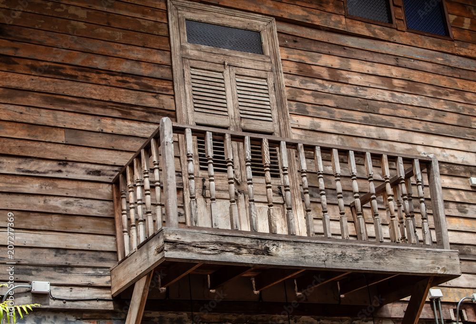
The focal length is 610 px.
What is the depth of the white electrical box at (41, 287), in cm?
517.2
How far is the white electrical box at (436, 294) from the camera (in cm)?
662.9
